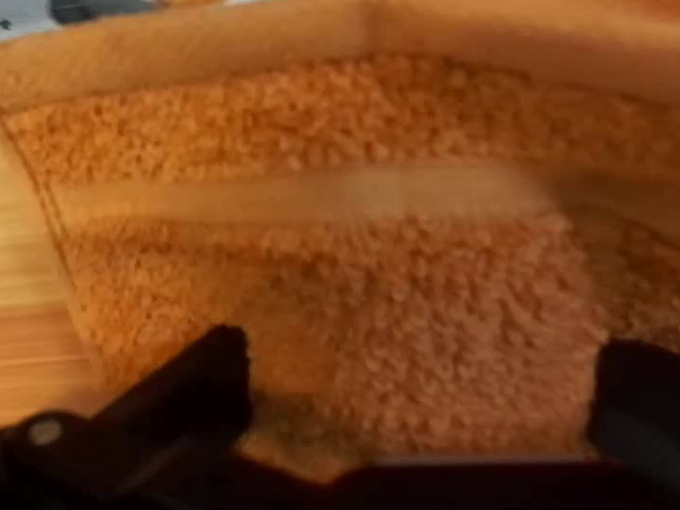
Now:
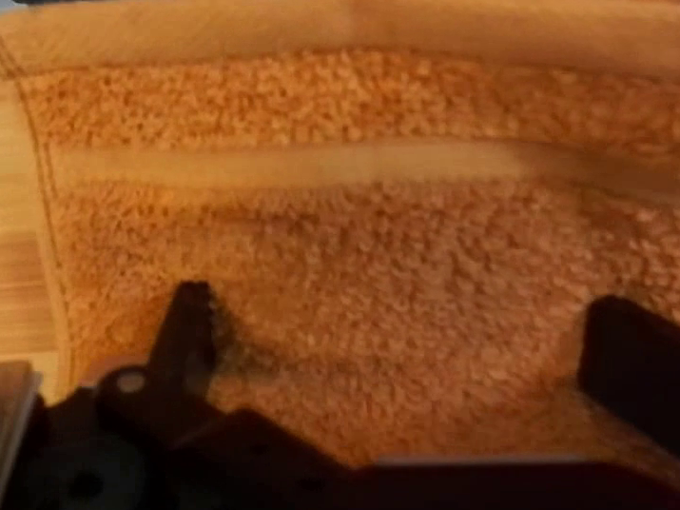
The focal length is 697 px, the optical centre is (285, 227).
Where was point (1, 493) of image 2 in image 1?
on the gripper
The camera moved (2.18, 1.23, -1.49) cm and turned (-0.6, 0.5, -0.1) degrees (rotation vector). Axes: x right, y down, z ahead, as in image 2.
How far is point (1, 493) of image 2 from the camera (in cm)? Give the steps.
Match in image 1: it moves with the camera, so can't triangulate
Depth ≈ 8.8 cm
